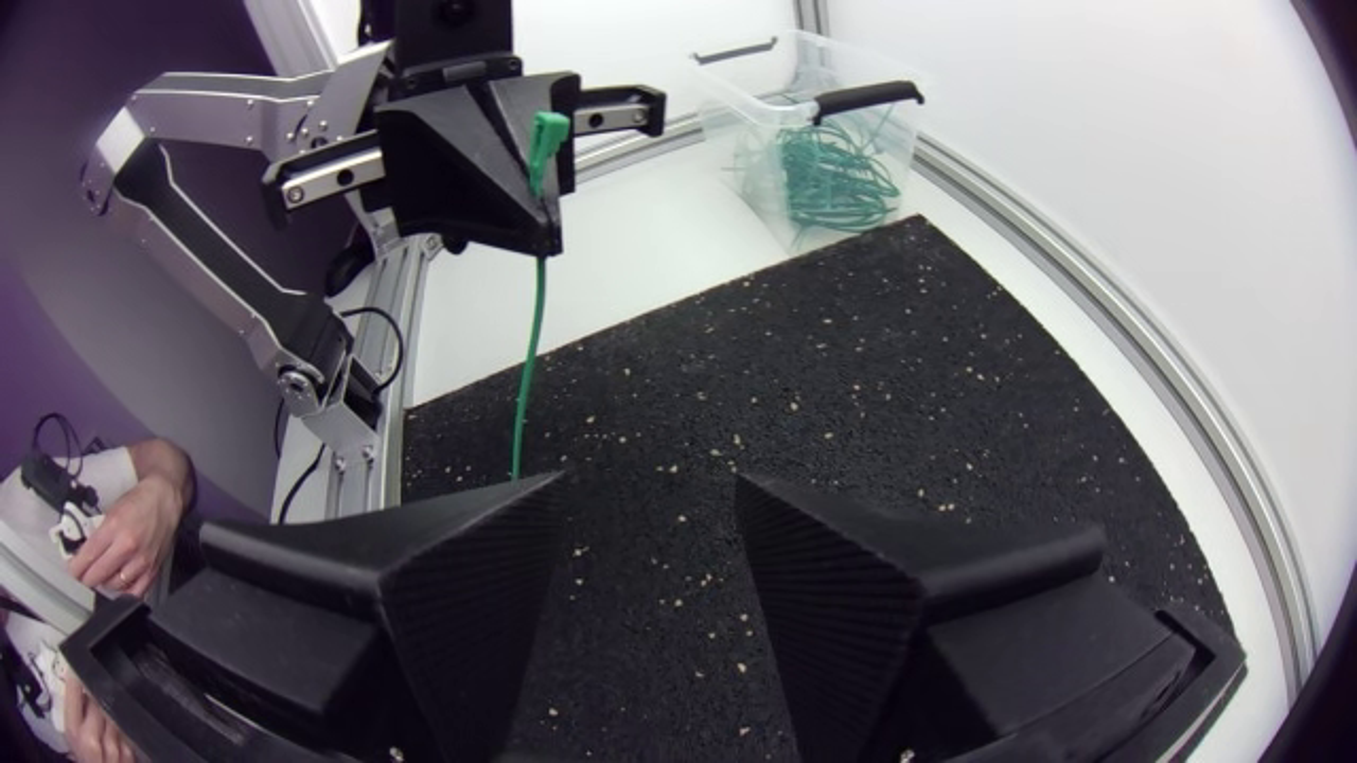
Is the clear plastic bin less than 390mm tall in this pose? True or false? true
